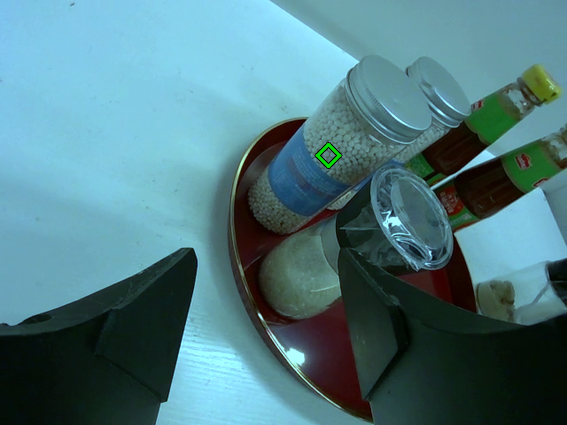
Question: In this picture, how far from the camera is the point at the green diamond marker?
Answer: 221 mm

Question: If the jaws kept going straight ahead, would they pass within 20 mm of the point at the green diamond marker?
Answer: no

